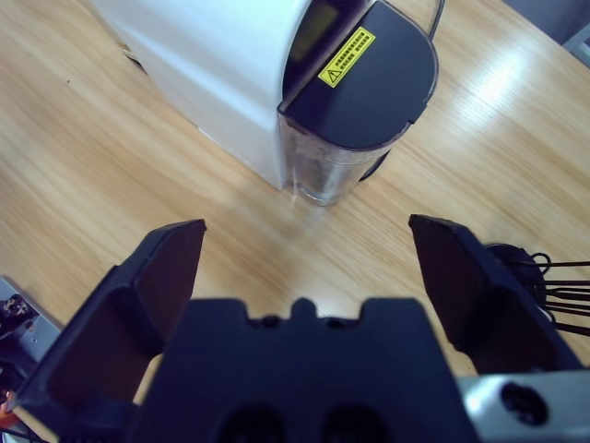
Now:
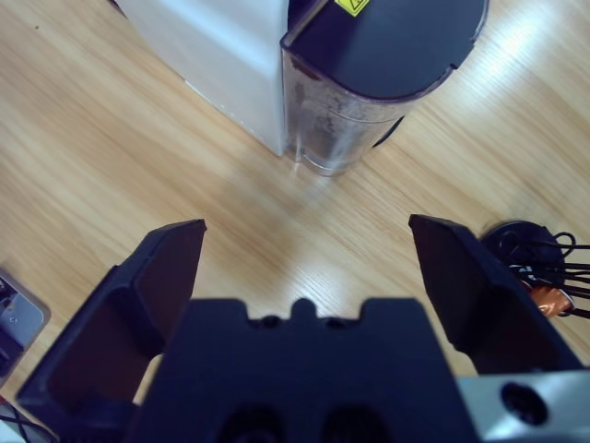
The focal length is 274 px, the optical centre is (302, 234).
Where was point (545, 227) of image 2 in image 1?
[522, 248]
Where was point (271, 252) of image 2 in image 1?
[272, 275]
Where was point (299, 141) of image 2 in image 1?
[295, 177]
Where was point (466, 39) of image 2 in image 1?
[420, 100]
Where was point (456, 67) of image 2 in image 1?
[414, 121]
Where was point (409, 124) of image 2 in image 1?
[393, 160]
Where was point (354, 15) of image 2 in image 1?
[333, 86]
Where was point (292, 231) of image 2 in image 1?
[291, 255]
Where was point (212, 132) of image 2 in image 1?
[220, 170]
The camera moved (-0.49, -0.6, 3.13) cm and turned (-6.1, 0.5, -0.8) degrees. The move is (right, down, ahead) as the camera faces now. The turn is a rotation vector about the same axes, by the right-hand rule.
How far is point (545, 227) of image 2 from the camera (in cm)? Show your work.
Match in image 1: (522, 248)
Lens distortion: small
With the camera's turn undone = (522, 248) rotated by (6.1, -0.5, 0.8) degrees = (518, 222)
Shift in x = 518 − 545 = -27 px
Pixels from centre = 518 − 302 = 216 px
Depth = (focal length × move right − pixels from centre × move ahead) / shift = (274 × (-0.49) − 216 × 3.13) / (-27) = (-134.26 − 676.08) / (-27) = -810.34 / (-27) = 30.0 cm
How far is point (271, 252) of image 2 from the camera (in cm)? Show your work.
Match in image 1: (272, 275)
Lens distortion: small
With the camera's turn undone = (272, 275) rotated by (6.1, -0.5, 0.8) degrees = (270, 245)
Shift in y = 245 − 252 = -7 px, too small to triangulate
Depth ≈ 28.9 cm
